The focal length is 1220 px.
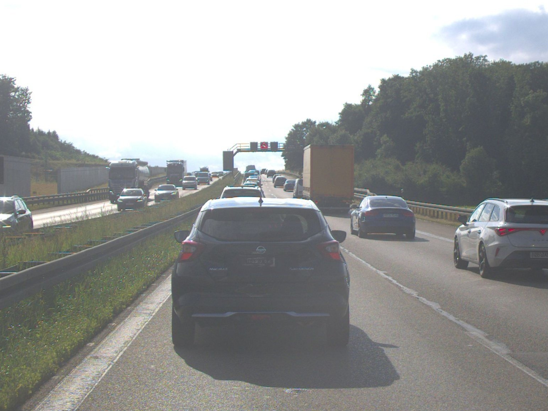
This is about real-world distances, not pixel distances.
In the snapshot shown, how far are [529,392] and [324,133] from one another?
202 ft

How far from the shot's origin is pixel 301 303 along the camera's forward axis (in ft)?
37.2

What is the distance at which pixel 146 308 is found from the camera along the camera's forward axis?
16.0m

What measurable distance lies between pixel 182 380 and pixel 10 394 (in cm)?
175

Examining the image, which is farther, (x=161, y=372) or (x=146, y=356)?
(x=146, y=356)

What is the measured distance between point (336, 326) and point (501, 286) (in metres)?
9.42

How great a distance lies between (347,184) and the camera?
232 feet

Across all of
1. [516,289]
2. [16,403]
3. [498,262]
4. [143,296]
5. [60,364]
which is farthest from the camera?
[498,262]

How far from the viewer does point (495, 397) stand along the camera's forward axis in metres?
9.24

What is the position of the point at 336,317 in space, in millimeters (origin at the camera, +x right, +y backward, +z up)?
(583, -11397, -1034)

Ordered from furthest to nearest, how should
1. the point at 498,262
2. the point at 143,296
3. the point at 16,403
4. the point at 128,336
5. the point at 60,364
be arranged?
the point at 498,262
the point at 143,296
the point at 128,336
the point at 60,364
the point at 16,403

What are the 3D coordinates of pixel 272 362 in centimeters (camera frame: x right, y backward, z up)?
(-2, -1100, -141)

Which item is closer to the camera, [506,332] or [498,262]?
[506,332]

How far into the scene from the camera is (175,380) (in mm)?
9938

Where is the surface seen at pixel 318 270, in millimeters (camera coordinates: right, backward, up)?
(425, -11541, -614)

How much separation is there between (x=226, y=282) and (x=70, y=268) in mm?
3837

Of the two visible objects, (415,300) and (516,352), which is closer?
(516,352)

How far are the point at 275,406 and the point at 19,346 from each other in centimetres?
245

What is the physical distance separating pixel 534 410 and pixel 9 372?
3850mm

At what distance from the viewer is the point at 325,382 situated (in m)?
9.79

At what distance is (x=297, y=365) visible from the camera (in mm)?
10757

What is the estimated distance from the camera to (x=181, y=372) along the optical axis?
1046cm

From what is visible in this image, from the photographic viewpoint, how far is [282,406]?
8.68 meters
